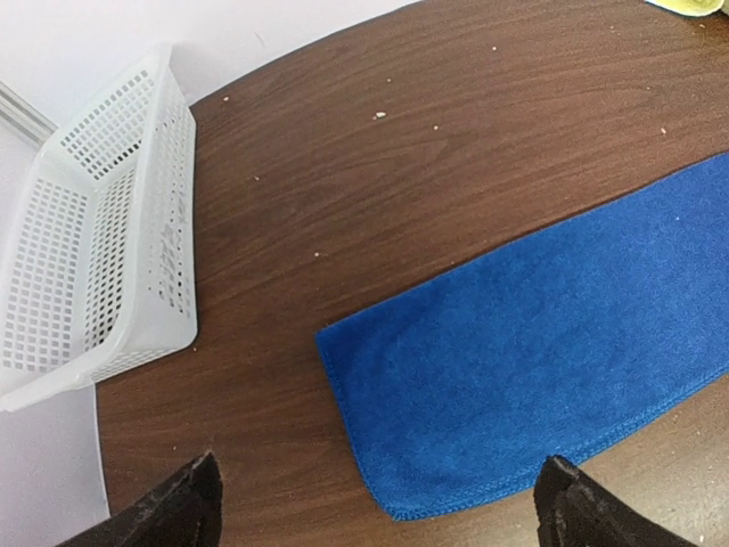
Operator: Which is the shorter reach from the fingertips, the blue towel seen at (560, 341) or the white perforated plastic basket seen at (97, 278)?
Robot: blue towel
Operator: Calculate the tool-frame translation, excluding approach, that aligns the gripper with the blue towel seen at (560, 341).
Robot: right by 11.3 cm; down by 3.4 cm
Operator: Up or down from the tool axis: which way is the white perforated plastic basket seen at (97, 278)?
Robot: down
